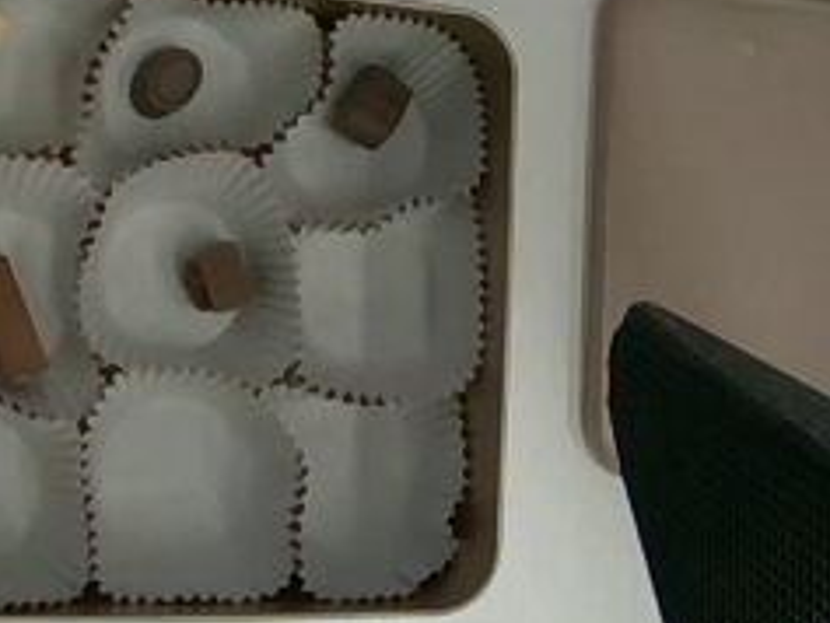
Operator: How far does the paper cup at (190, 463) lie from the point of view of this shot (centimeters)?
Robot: ~41.4 cm
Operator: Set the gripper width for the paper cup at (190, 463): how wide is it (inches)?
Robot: ~2.5 in
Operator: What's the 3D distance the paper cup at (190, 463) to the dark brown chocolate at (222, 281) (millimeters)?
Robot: ~56 mm
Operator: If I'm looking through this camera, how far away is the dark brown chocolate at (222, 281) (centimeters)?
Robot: ~42.2 cm
